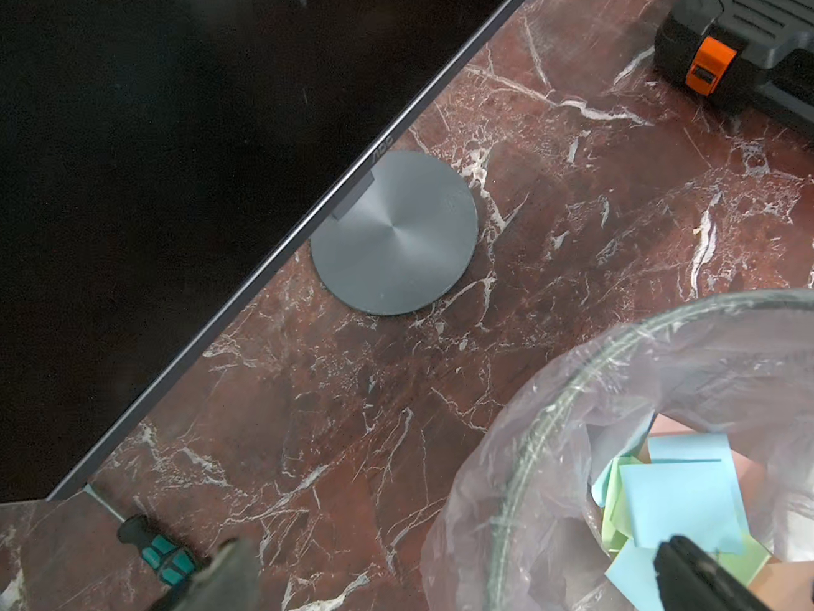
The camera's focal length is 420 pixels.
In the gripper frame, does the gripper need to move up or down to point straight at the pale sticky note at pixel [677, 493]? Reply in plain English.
You'd move down.
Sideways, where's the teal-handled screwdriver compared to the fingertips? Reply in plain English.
Close to 0.266 m to the left.
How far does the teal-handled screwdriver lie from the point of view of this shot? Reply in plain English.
About 0.392 m.
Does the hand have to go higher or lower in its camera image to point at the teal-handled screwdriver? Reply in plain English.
In the picture, down.
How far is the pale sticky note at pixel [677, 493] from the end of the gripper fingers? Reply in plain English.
approx 0.258 m
